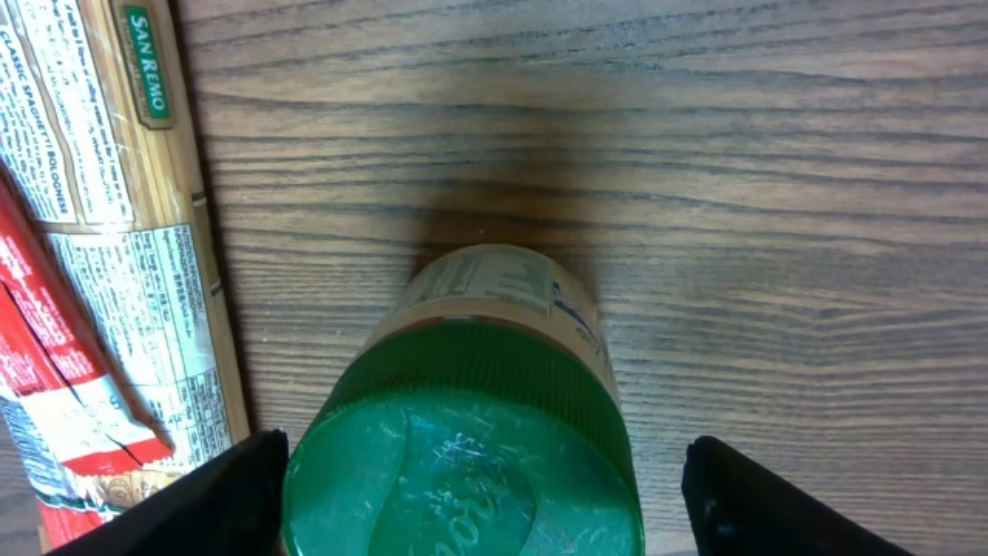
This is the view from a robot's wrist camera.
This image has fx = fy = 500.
[INFO] hand lateral shift for the green lid: Left 0.004 meters.
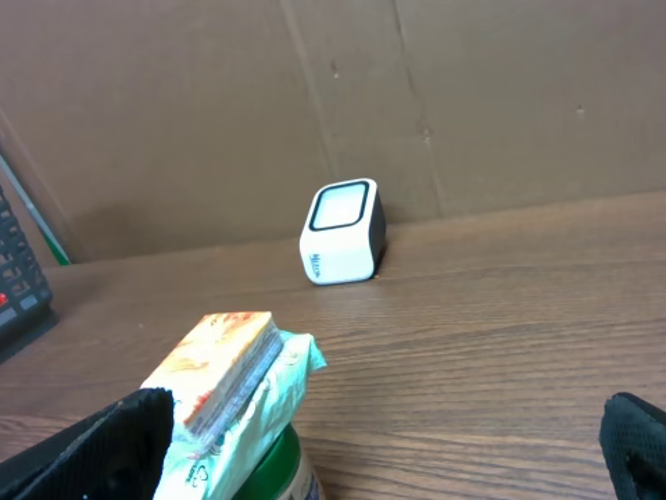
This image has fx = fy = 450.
[INFO] hand lateral shift for the green-lidded jar: Left 0.055 meters.
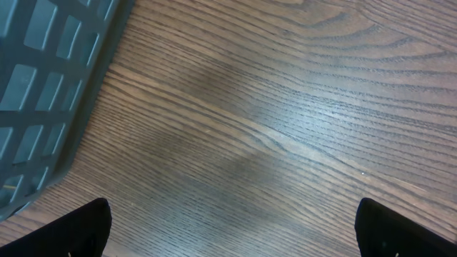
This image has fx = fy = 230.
[INFO] hand lateral shift for the grey basket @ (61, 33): Left 0.100 meters.
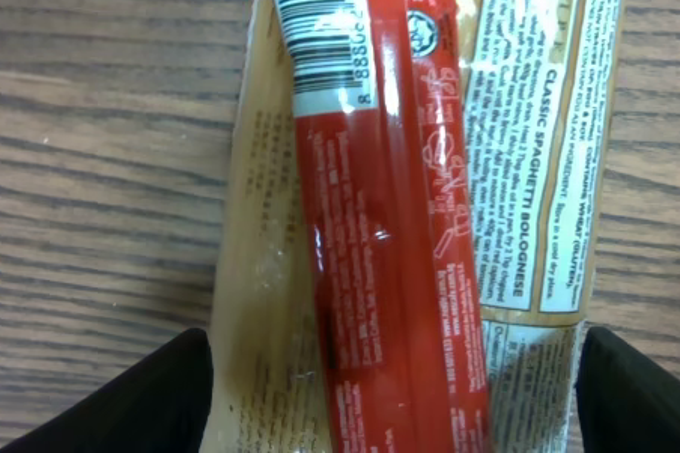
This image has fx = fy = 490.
[INFO] hand lateral shift for the long red-ended packet @ (405, 375): Right 0.004 meters.
